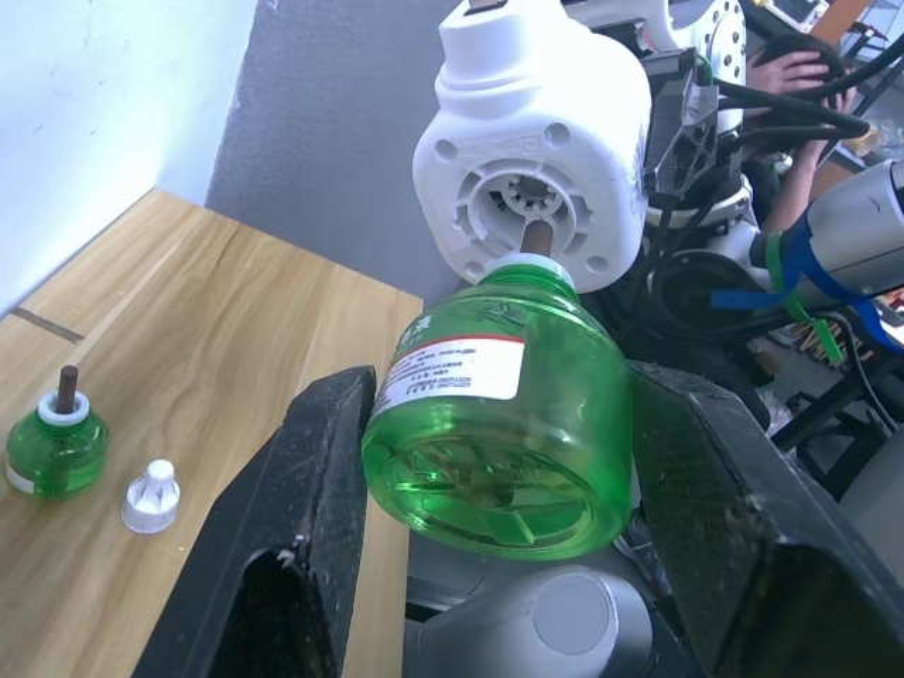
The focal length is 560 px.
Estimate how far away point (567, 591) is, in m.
0.363
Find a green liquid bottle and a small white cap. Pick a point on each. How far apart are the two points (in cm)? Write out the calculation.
Green liquid bottle: pixel (497, 448), depth ≈ 7.8 cm
Small white cap: pixel (151, 495), depth ≈ 28.5 cm
Gap in the image plane ≈ 17.4 cm
Depth gap = 28.5 − 7.8 = 20.7 cm
Distance = √(gap in the image plane² + depth gap²) = √(17.4² + 20.7²) = 27.0 cm
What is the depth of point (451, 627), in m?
0.400
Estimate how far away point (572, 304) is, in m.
0.098
